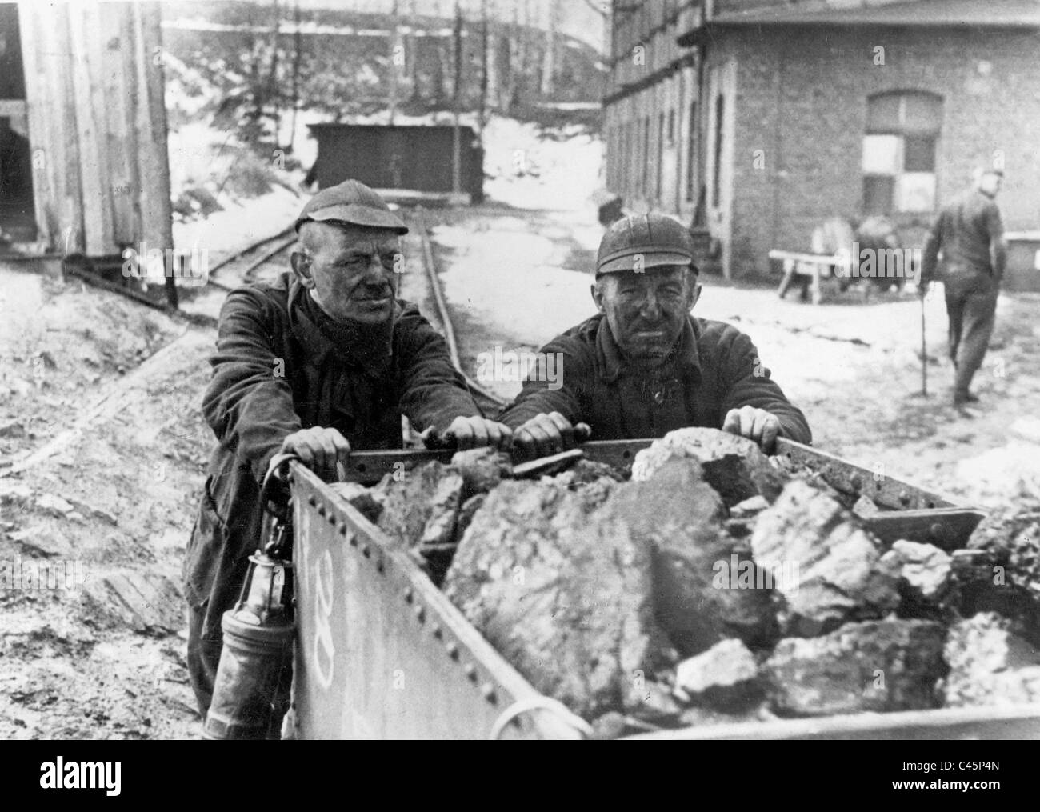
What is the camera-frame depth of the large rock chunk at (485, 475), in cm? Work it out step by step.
Edges: (451, 464), (511, 464)
Physical size across the line of sight ≈ 12.2 cm
Apparent size = 511 − 451 = 60 px
Focal length ≈ 1130 px
Depth = focal length × physical size ÷ apparent size = 1130 × 12.2 ÷ 60 = 229.8 cm
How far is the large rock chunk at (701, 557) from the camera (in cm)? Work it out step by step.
Edges: (669, 462), (757, 648)
Physical size across the line of sight ≈ 31.4 cm
Apparent size = √((757 − 669)² + (648 − 462)²) = 206 px
Depth = focal length × physical size ÷ apparent size = 1130 × 31.4 ÷ 206 = 172.2 cm
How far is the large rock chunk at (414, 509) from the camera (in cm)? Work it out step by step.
Edges: (374, 493), (463, 493)
Physical size across the line of sight ≈ 16.6 cm
Apparent size = 463 − 374 = 89 px
Depth = focal length × physical size ÷ apparent size = 1130 × 16.6 ÷ 89 = 210.8 cm
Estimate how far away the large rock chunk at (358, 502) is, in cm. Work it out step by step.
Edges: (332, 483), (378, 520)
Physical size across the line of sight ≈ 11.7 cm
Apparent size = √((378 − 332)² + (520 − 483)²) = 59 px
Depth = focal length × physical size ÷ apparent size = 1130 × 11.7 ÷ 59 = 224.1 cm
